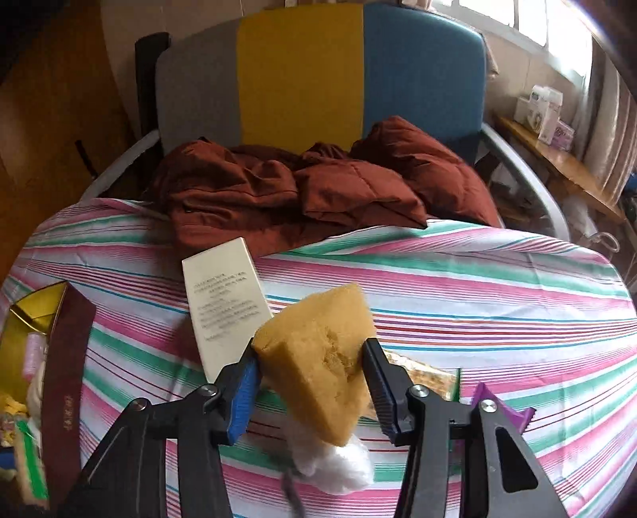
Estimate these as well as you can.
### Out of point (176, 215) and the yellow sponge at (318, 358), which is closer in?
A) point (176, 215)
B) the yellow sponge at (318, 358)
B) the yellow sponge at (318, 358)

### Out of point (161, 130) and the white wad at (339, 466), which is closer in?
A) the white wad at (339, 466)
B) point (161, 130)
A) the white wad at (339, 466)

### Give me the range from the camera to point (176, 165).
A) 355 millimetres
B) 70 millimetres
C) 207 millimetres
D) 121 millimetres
C) 207 millimetres

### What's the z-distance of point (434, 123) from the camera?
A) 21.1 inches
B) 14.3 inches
A) 21.1 inches

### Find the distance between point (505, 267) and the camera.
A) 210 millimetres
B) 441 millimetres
A) 210 millimetres

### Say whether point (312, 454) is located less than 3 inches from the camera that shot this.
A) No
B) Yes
A) No

